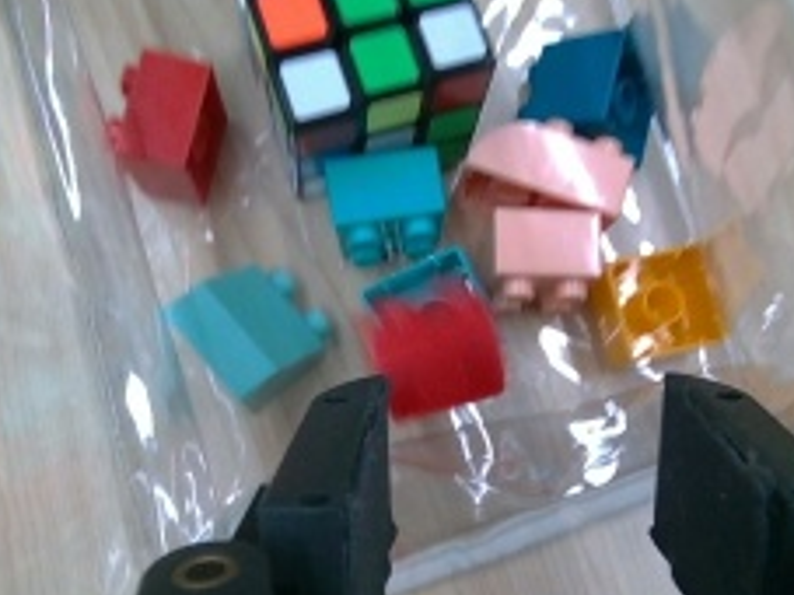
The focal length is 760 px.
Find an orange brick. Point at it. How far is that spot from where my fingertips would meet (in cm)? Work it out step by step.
Where the fingertips would meet: at (524, 440), depth ~ 11.2 cm
Orange brick: at (662, 306), depth ~ 23.3 cm
Forward = object depth - fingertip depth = 23.3 - 11.2 = 12.1 cm
Right of the fingertips ~ 5.2 cm
Down from the fingertips ~ -3.2 cm
Straight-line distance = sqrt(forward**2 + right**2 + down**2) = sqrt(12.1**2 + 5.2**2 + (-3.2)**2) = 13.6 cm
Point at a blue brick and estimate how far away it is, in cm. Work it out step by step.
Location: (592, 78)
Edge pixels: (539, 58), (655, 108)
Size in pixels = sqrt((655 - 539)**2 + (108 - 58)**2) = 126 px
True size ~ 4.0 cm
Depth = focal length * true size / size in pixels = 760 * 4.0 / 126 = 24.1 cm
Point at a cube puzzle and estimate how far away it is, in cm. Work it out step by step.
Location: (369, 43)
Edge pixels: (268, 80), (481, 26)
Size in pixels = sqrt((481 - 268)**2 + (80 - 26)**2) = 220 px
True size ~ 5.5 cm
Depth = focal length * true size / size in pixels = 760 * 5.5 / 220 = 19.0 cm
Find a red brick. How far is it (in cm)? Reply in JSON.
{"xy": [435, 348], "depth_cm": 20.3}
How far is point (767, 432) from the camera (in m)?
0.083
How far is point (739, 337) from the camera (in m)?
0.256
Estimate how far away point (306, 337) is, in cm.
20.8
